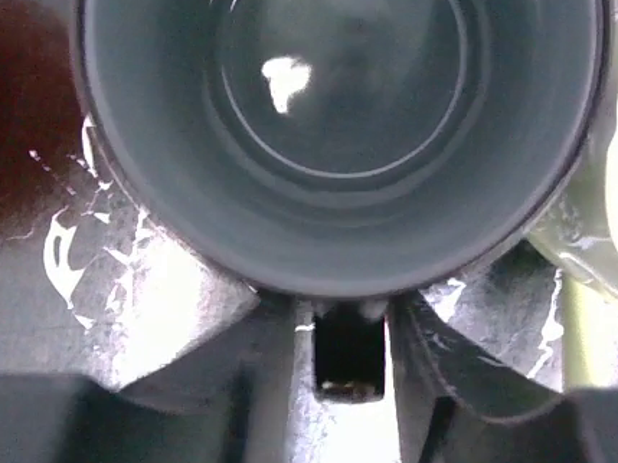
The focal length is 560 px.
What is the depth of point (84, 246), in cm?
18.6
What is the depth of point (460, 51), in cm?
11.9
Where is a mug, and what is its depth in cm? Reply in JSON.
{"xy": [343, 63], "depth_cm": 12.2}
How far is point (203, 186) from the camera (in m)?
0.108
